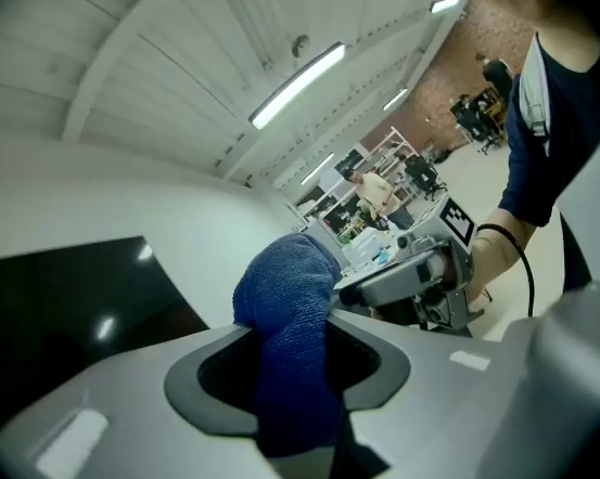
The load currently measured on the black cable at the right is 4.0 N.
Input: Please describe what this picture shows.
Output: The picture shows a tilted, wide-angle view from a gripper with a blue cloth at its jaws, in a large room with a white ceiling, strip lights and several people in the background.
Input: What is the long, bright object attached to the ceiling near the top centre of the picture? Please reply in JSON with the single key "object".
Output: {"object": "strip light"}
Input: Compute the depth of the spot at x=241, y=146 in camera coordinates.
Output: 182 cm
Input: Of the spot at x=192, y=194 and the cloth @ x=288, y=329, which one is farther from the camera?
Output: the spot at x=192, y=194
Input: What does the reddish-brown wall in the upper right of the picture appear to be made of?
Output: The wall appears to be made of brick.
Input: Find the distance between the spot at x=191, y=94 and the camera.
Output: 85 cm
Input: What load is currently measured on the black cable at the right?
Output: The load currently measured on the black cable is 4.0 N.
